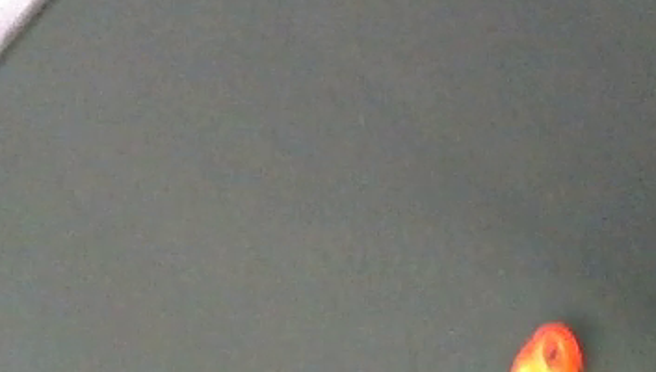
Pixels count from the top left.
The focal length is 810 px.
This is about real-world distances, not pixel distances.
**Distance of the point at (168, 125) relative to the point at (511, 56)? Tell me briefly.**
~12.9 centimetres

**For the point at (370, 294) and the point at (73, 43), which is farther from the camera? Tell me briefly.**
Farther: the point at (73, 43)

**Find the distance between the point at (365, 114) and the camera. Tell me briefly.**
Looks like 26.7 centimetres.

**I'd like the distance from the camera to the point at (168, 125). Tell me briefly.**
Maybe 30.2 centimetres.

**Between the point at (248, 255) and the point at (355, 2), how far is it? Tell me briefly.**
9.7 centimetres

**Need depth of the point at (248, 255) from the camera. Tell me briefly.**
The camera is 26.6 centimetres from the point at (248, 255).

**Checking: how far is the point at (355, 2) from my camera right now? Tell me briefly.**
Close to 28.6 centimetres.

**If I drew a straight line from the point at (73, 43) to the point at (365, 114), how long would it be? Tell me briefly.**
That's roughly 14.7 centimetres.

